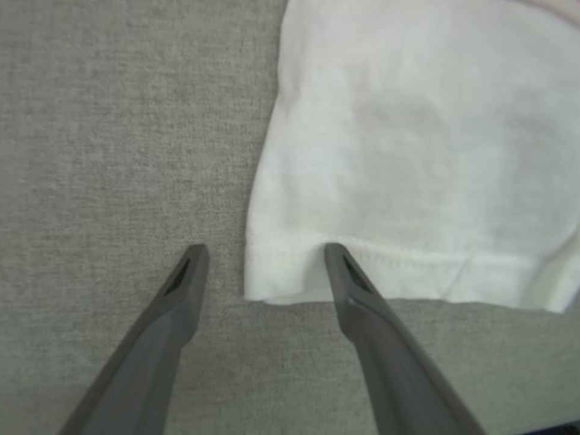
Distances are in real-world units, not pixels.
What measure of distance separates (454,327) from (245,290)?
94 millimetres

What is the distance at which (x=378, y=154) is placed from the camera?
11.2 centimetres

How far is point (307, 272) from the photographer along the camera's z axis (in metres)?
0.109

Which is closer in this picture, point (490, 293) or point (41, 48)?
point (41, 48)

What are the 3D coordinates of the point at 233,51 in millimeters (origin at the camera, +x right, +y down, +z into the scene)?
(-20, -58, 104)

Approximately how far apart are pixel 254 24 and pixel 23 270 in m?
0.113

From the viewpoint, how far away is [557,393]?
0.140 meters

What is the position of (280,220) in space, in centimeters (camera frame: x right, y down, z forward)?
(-0.4, 0.1, 10.7)

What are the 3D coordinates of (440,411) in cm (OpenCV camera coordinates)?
(2.8, 3.6, 5.3)

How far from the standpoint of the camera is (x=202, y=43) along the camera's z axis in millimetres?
102

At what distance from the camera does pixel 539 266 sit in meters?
0.133

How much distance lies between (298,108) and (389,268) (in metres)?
0.070

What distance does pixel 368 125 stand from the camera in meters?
0.109

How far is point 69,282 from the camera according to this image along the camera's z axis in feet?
0.291

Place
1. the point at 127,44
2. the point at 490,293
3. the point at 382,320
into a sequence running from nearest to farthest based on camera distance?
the point at 382,320, the point at 127,44, the point at 490,293

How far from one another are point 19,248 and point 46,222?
0.038 feet

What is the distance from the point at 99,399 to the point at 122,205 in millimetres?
60

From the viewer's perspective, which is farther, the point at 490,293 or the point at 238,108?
the point at 490,293

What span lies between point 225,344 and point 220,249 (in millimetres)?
34

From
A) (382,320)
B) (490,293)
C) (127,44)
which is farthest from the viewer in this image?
(490,293)

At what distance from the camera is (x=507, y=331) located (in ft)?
0.438

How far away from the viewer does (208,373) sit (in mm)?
100
